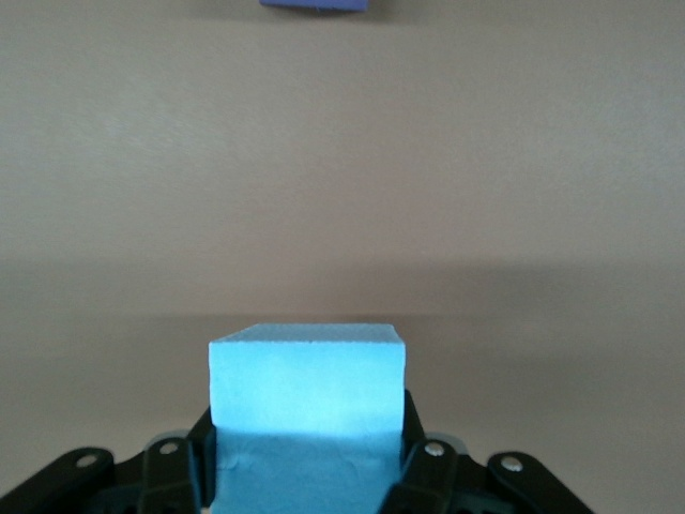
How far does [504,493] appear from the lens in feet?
0.323

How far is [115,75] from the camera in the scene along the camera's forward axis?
0.760 feet

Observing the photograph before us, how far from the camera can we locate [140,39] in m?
0.229

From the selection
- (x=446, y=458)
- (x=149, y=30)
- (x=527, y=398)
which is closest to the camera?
(x=446, y=458)

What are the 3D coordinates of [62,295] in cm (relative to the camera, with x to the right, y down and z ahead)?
(-17.1, 2.2, 24.8)

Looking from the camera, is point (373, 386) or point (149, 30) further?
point (149, 30)

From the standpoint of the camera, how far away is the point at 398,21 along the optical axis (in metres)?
0.229

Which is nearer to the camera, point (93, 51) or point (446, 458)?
point (446, 458)

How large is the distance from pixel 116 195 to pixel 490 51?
23.0 centimetres

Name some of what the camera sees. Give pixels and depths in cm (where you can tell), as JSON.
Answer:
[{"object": "blue block", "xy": [307, 402], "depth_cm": 12.1}, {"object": "purple block", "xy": [316, 3]}]

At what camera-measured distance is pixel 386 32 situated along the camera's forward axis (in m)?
0.229

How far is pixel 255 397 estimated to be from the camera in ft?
0.401

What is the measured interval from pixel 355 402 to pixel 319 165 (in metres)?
0.153

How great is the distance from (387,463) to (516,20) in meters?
0.236

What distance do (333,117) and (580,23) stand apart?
14.7 centimetres

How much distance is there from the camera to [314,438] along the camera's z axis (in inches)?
4.75

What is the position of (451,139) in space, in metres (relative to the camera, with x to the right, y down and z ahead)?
(0.061, -0.068, 0.237)

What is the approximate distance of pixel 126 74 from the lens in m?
0.232
